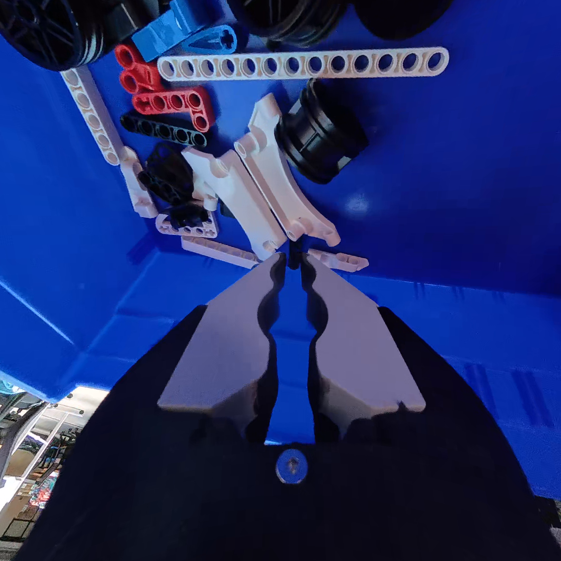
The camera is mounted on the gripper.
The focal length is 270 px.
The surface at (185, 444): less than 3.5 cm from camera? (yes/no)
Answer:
no
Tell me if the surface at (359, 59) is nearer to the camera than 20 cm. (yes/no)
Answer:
yes
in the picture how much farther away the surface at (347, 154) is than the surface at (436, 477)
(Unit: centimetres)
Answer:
5.4
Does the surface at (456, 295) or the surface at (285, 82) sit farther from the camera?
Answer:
surface at (456, 295)
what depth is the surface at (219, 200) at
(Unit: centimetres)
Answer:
15.3
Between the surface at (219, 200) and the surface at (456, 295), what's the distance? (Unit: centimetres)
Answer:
15.0
